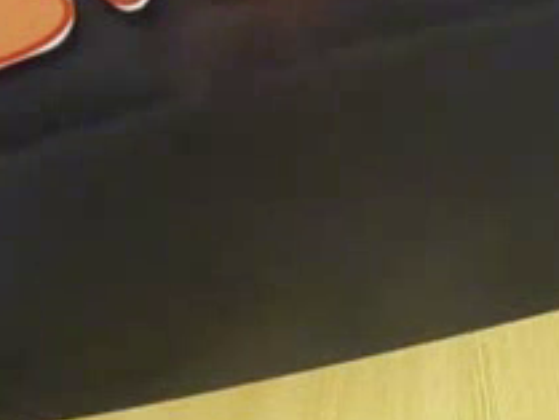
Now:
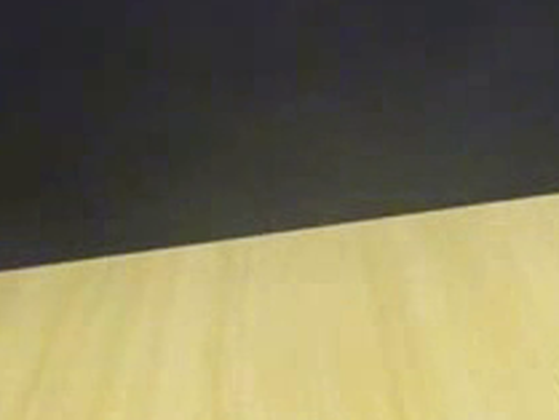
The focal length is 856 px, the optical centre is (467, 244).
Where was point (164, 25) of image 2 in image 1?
[382, 135]
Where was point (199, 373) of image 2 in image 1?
out of view
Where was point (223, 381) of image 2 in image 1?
out of view
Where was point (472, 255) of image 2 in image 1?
out of view
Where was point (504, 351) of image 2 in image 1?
out of view
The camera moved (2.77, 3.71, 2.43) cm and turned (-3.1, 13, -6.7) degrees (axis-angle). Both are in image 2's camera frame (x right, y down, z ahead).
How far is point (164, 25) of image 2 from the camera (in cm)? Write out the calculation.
Match in image 1: (382, 135)
Lens distortion: too large to triangulate
Estimated depth ~ 55.2 cm
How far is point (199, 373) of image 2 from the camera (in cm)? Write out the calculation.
Match in image 1: out of view, so can't triangulate
Estimated depth ~ 51.9 cm
